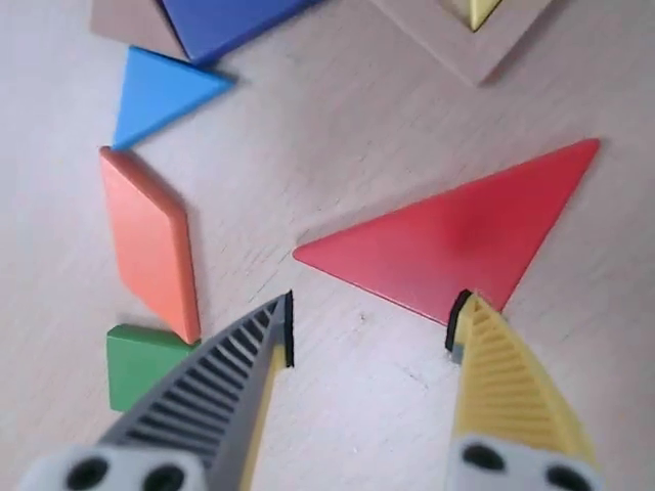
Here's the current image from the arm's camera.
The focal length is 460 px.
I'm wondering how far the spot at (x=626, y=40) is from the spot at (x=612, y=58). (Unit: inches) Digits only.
0.2

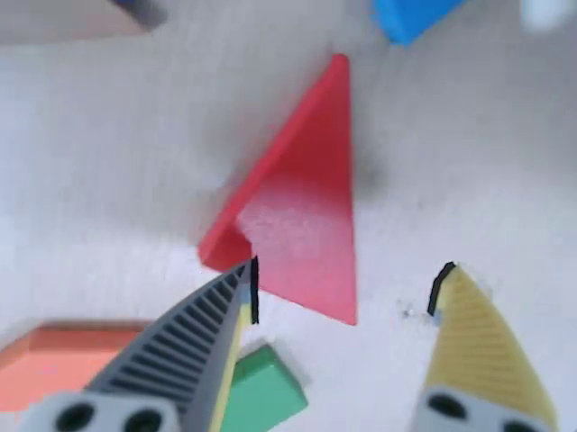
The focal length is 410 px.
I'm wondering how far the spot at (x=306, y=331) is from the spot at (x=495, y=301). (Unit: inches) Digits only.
3.3

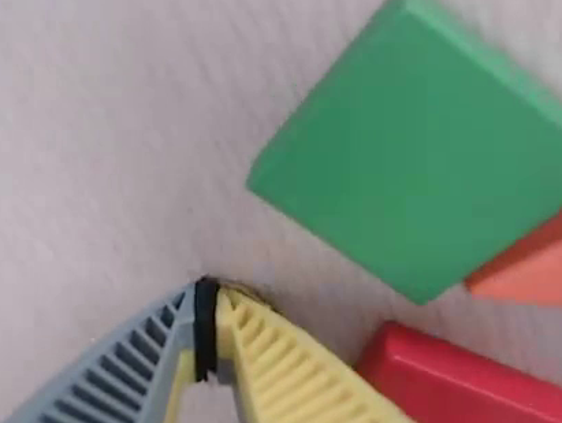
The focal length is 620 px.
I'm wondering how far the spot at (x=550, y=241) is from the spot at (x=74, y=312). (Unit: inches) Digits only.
3.5

